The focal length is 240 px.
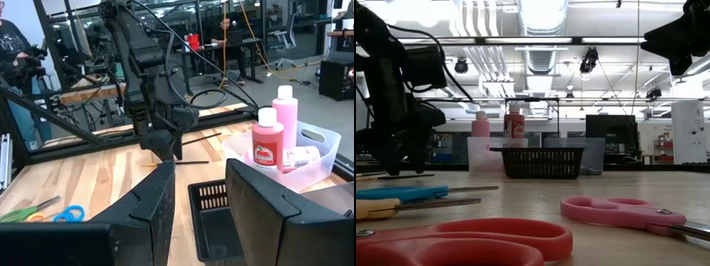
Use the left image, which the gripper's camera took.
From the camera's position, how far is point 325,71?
3308 mm

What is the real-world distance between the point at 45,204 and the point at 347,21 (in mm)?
4231

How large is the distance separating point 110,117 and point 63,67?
2.070ft

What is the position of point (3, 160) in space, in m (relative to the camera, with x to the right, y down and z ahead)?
(-0.465, 0.072, 0.651)

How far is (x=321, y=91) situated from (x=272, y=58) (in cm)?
144.5

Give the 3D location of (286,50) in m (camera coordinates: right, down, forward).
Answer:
(2.111, -1.585, 4.567)

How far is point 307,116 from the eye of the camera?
9.561ft

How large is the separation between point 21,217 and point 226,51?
427.6cm

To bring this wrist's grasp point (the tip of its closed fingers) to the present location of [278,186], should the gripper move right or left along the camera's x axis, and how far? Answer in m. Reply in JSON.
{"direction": "right", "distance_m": 0.020}

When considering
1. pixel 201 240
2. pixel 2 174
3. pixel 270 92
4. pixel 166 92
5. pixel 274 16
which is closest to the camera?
pixel 201 240

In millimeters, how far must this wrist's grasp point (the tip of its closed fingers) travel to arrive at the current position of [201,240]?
267

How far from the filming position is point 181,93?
48.3 centimetres

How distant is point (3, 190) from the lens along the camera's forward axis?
604 mm

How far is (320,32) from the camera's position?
4.497m

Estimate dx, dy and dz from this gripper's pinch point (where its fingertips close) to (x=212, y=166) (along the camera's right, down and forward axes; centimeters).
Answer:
(7.1, 6.1, 45.7)

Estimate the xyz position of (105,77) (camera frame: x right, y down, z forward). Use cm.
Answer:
(-58.3, -44.6, 196.1)

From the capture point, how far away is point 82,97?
1.726m

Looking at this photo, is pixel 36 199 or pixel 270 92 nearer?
pixel 36 199

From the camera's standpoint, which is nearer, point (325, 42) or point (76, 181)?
point (76, 181)

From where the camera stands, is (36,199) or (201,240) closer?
(201,240)

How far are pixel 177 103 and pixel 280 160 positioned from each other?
0.224 metres

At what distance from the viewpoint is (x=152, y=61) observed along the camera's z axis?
514 mm

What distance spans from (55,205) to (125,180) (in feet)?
0.501

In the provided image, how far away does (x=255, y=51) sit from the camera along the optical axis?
434.6 cm

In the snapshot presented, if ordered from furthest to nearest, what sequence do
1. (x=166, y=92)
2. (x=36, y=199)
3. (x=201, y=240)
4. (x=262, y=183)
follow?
(x=36, y=199)
(x=166, y=92)
(x=201, y=240)
(x=262, y=183)

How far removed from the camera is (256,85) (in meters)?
4.277

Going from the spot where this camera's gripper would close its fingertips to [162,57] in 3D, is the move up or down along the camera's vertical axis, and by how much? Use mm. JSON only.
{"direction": "up", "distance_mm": 180}
